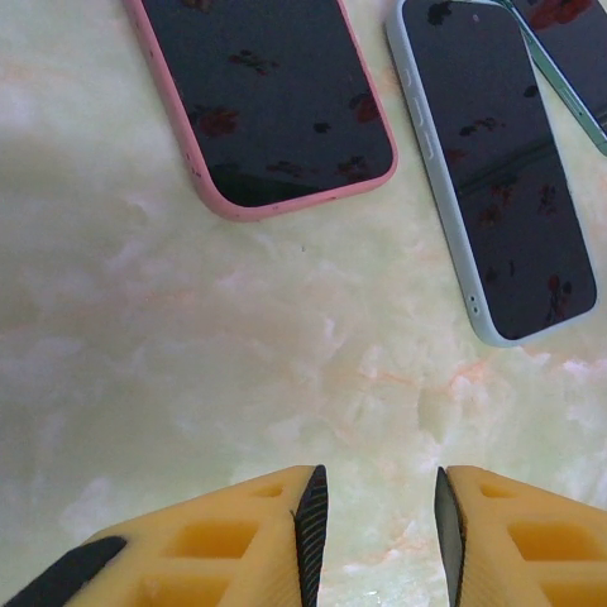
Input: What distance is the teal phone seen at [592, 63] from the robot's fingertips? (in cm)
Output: 26.1 cm.
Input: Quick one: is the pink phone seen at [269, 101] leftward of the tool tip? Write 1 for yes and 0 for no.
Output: 1
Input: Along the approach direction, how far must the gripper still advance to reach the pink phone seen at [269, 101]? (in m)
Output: 0.105 m.
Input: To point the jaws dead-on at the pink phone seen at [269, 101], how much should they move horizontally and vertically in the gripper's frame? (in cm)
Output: 3.8 cm to the left, 5.1 cm up.
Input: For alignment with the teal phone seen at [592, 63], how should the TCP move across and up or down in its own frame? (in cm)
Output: 11.1 cm to the right, 5.5 cm up.
